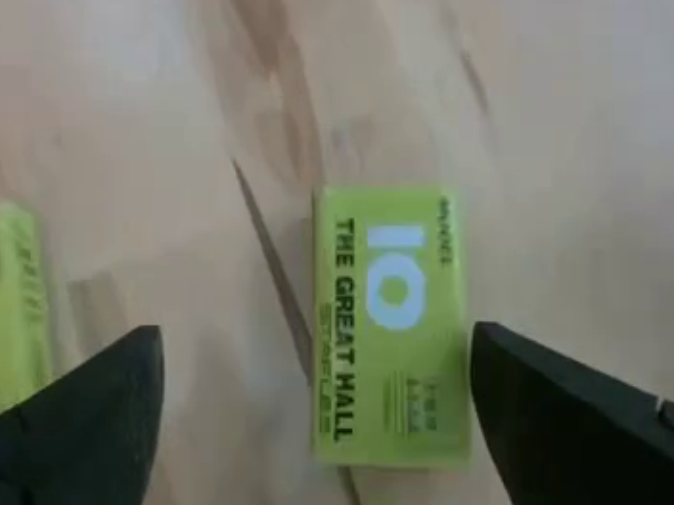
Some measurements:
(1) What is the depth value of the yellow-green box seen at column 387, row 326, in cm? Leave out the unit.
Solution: 11.6
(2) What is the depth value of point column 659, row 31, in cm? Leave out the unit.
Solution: 14.4
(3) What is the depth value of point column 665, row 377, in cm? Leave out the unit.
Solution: 12.7
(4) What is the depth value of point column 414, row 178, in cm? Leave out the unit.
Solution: 13.7
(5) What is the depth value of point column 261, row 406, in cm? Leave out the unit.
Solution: 12.7
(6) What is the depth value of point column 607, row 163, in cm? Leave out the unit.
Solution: 13.7
